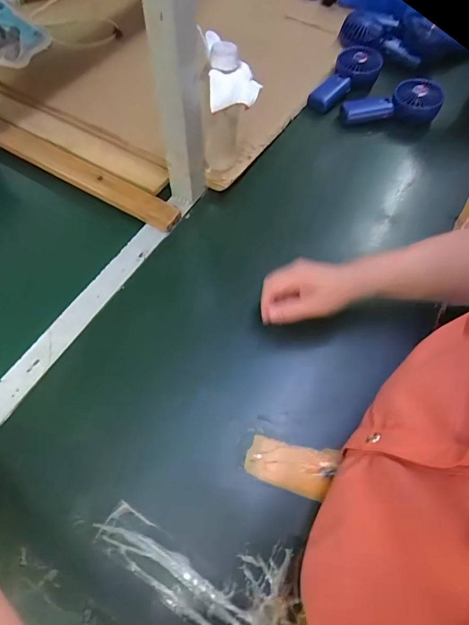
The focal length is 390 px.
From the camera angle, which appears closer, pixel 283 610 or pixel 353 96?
pixel 283 610

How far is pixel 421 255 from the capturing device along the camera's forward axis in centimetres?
45.4

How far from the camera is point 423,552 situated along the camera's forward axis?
222 millimetres

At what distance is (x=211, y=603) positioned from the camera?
36.8 cm

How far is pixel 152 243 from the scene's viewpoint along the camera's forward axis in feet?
1.941

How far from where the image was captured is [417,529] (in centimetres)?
23.4

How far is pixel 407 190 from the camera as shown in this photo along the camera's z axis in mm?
788

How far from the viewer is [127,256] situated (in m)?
0.574

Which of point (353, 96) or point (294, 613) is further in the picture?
point (353, 96)

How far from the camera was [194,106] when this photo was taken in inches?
20.95

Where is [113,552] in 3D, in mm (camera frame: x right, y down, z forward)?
(-121, 238, 386)

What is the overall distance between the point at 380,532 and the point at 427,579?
0.145ft

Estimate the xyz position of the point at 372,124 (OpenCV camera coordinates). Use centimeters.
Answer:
(25.8, -35.2, 72.7)

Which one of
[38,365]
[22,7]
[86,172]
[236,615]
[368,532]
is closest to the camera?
[368,532]

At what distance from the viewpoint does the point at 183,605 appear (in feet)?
1.206

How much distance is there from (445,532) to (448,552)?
0.43 inches

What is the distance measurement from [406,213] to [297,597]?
0.719 meters

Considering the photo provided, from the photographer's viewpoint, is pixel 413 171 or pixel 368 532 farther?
pixel 413 171

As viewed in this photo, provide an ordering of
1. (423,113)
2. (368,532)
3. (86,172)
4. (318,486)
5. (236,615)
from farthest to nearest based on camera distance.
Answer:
(423,113), (86,172), (318,486), (236,615), (368,532)

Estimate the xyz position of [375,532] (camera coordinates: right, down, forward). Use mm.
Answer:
(93, 144, 255)

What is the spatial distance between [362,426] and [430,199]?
0.634 metres

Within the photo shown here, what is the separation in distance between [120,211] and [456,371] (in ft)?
1.753

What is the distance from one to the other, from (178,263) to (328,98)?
0.443 m
